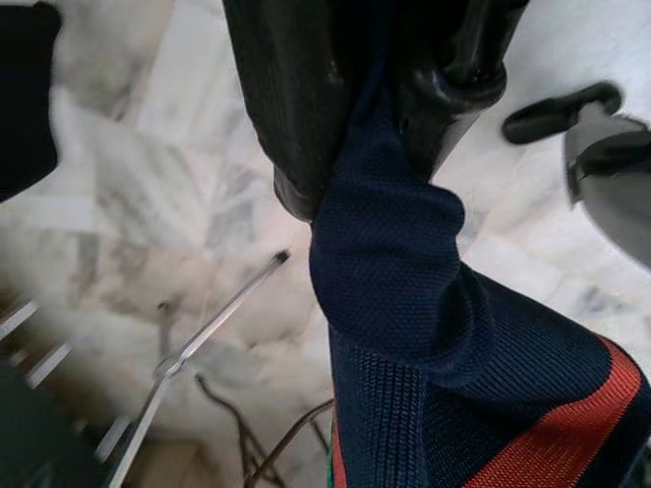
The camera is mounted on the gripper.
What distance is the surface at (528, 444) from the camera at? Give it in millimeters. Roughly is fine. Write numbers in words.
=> Eighty-five millimetres
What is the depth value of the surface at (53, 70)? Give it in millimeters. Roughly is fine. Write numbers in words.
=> Eight hundred seventy-nine millimetres
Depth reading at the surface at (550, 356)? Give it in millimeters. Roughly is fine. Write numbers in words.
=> Eighty-four millimetres
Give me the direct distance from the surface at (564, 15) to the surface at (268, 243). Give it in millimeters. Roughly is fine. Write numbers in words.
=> Seven hundred nineteen millimetres
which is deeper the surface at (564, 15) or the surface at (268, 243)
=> The surface at (268, 243)
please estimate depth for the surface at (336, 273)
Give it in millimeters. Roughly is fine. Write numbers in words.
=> Sixty-three millimetres
